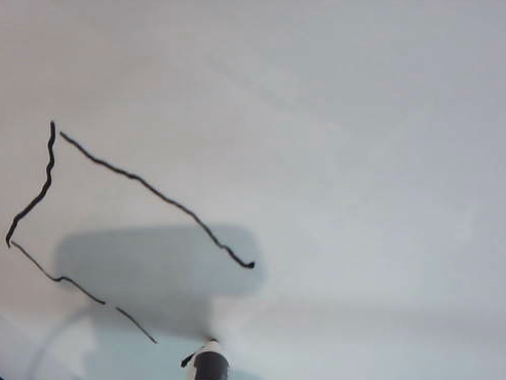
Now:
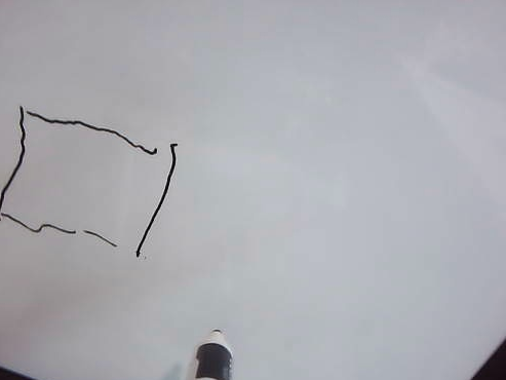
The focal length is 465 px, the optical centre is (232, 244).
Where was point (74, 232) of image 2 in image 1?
[104, 303]
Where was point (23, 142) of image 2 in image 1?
[49, 170]
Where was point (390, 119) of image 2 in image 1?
out of view
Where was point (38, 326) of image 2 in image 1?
[43, 366]
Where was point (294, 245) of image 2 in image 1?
out of view
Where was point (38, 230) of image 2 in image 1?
[56, 280]
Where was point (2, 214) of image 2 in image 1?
[13, 242]
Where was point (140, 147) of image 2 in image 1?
[227, 249]
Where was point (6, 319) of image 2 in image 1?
[8, 343]
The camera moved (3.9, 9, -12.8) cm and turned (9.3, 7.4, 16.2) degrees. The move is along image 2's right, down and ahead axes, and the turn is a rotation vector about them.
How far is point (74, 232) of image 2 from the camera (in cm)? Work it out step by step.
In image 1: (104, 303)
Lens distortion: small
Without the rotation = (104, 303) rotated by (-9.3, -7.4, -16.2) degrees = (65, 431)
Parallax in y = 431 − 232 = 199 px
Pixels from centre = 431 − 244 = 187 px
Depth = (focal length × move down − pixels from centre × move ahead) / parallax = (465 × 9 − 187 × (-12.8)) / 199 = (4185 − (-2393.6)) / 199 = 6578.6 / 199 = 33.1 cm
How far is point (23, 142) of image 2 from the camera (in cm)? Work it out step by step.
In image 1: (49, 170)
Lens distortion: small
Without the rotation = (49, 170) rotated by (-9.3, -7.4, -16.2) degrees = (-27, 309)
Parallax in y = 309 − 142 = 167 px
Pixels from centre = 309 − 244 = 65 px
Depth = (focal length × move down − pixels from centre × move ahead) / parallax = (465 × 9 − 65 × (-12.8)) / 167 = (4185 − (-832)) / 167 = 5017 / 167 = 30.0 cm
